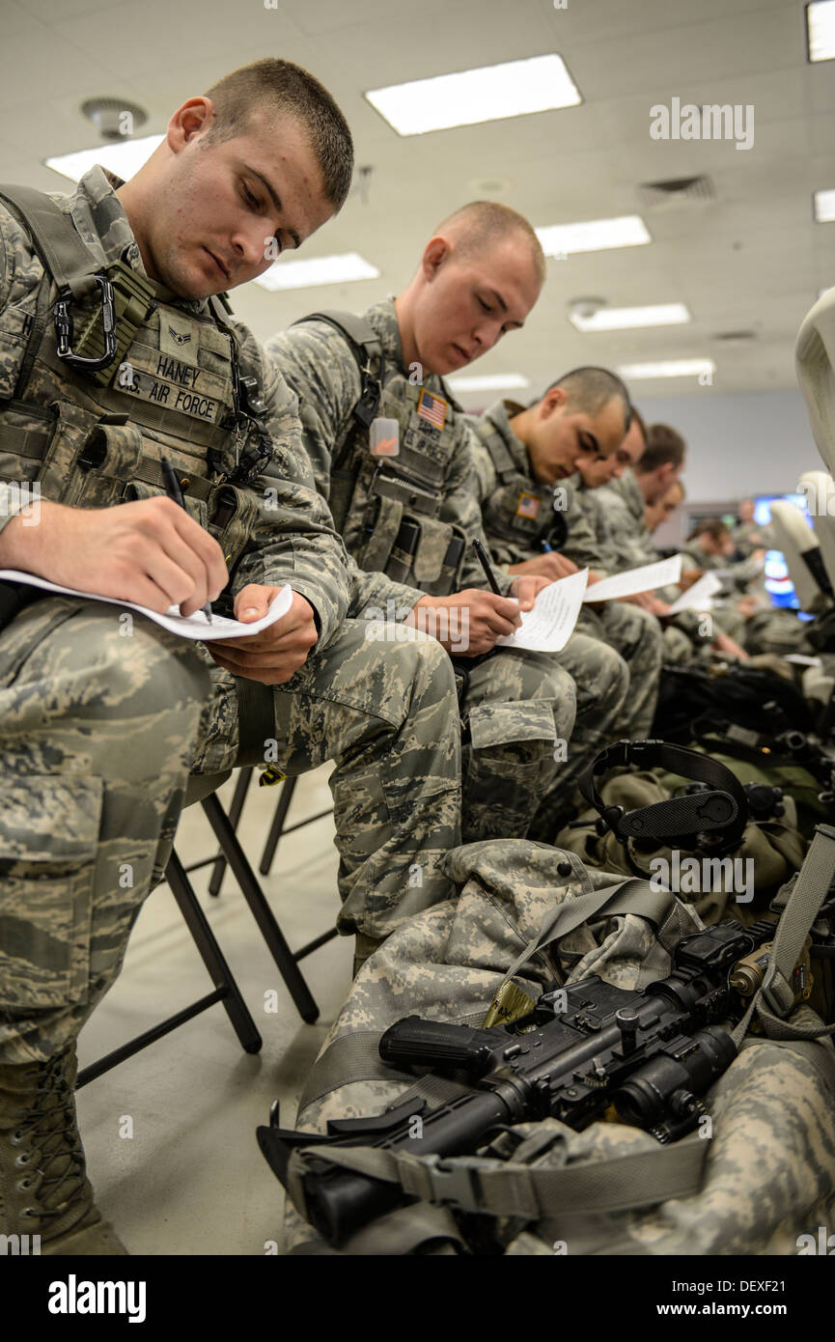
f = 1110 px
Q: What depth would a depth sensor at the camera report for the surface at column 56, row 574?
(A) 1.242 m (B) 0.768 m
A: B
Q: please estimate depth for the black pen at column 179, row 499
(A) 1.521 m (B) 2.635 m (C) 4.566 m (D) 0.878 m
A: D
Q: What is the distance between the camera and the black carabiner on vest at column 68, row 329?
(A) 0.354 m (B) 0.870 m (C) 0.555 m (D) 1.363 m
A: B
